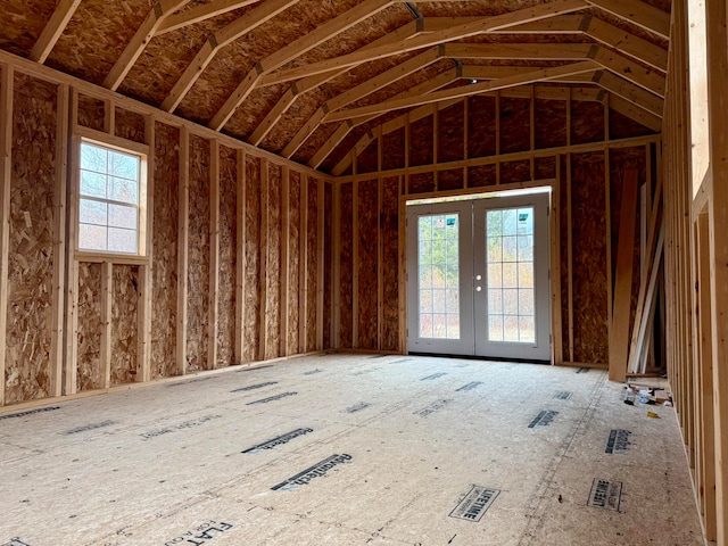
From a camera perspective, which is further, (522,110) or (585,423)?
(522,110)

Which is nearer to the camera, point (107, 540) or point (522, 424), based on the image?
point (107, 540)

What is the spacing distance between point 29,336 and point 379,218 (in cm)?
530

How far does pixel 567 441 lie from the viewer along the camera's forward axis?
3.23 meters

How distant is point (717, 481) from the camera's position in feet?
5.54

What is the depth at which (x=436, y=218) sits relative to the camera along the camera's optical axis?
7863 mm

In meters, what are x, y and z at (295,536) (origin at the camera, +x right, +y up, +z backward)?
(-0.28, -1.09, -1.98)

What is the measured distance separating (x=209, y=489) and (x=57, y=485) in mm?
828

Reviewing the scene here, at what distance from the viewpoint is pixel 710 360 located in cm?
213

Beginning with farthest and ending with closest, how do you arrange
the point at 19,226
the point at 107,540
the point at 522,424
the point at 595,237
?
the point at 595,237 > the point at 19,226 > the point at 522,424 > the point at 107,540

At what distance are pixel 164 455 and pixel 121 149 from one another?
373cm

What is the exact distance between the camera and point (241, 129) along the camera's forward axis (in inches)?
271

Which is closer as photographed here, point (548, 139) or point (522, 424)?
point (522, 424)

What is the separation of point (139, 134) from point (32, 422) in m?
3.29

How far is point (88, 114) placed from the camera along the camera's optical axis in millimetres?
5008

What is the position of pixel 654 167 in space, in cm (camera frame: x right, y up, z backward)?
(387, 140, -636)

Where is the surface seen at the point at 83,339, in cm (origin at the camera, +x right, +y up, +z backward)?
(-288, -68, -490)

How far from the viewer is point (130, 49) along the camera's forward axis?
4.91 metres

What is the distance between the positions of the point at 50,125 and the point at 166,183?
4.50 ft

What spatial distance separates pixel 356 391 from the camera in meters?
4.91

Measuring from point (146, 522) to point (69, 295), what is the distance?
3.40 meters

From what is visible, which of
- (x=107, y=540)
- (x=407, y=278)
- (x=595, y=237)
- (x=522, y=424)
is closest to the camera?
(x=107, y=540)

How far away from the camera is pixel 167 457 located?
2945 millimetres
